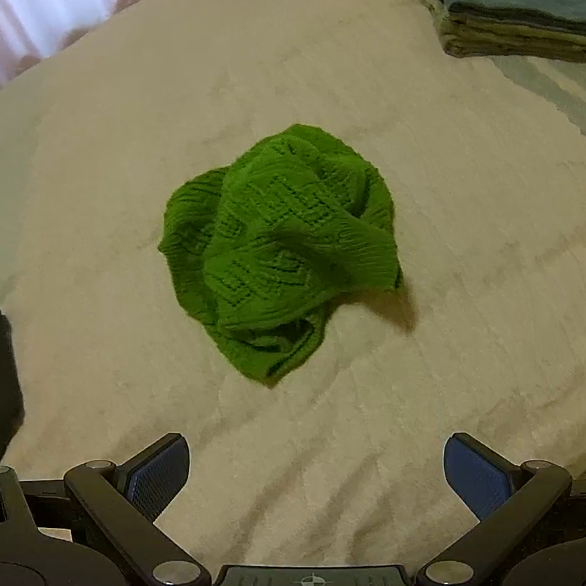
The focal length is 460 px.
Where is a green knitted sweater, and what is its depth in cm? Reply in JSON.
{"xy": [270, 234], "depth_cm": 41.4}
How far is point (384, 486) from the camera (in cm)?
34.7
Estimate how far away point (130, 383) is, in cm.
44.9
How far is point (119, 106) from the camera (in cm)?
74.4
